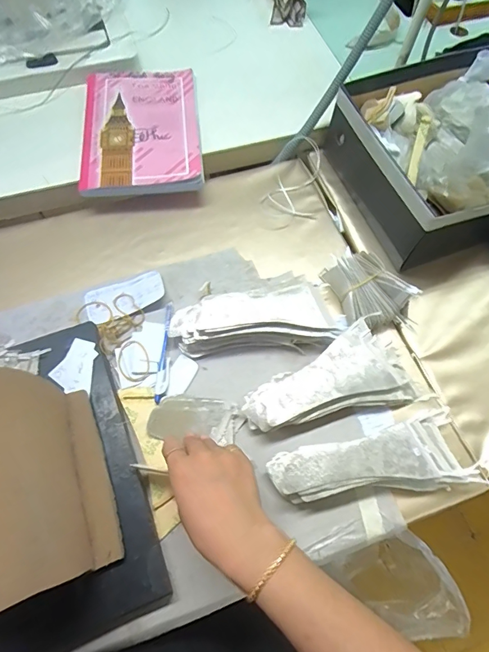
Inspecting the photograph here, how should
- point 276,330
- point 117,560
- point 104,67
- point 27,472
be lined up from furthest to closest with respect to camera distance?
point 104,67, point 276,330, point 117,560, point 27,472

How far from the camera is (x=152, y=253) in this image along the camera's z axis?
57.1 cm

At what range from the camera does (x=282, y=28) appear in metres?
0.75

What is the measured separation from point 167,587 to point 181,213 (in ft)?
1.50

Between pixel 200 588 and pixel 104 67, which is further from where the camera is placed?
pixel 104 67

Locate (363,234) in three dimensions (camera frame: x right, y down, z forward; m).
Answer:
(0.174, -0.133, 0.599)

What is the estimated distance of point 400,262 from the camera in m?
0.56

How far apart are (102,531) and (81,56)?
2.272 feet

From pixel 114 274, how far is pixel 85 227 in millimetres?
89

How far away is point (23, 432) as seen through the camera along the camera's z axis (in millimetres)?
344

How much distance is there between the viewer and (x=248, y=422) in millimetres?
458

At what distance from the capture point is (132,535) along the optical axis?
1.303ft

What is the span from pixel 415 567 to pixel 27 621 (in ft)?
1.50

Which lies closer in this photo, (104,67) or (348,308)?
(348,308)

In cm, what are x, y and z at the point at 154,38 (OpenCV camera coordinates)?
(-16.0, -51.4, 73.3)

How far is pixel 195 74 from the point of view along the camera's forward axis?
67.4 centimetres

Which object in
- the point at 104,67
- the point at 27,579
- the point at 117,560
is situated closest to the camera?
the point at 27,579

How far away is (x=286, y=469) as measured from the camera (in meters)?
0.42

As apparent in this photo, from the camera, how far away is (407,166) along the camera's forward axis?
55.9 centimetres

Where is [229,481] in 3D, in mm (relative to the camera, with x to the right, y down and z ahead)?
(-12, 131, 344)

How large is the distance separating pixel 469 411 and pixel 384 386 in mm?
120

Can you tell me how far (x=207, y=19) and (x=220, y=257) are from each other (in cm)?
51.7

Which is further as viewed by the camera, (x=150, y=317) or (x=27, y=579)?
(x=150, y=317)
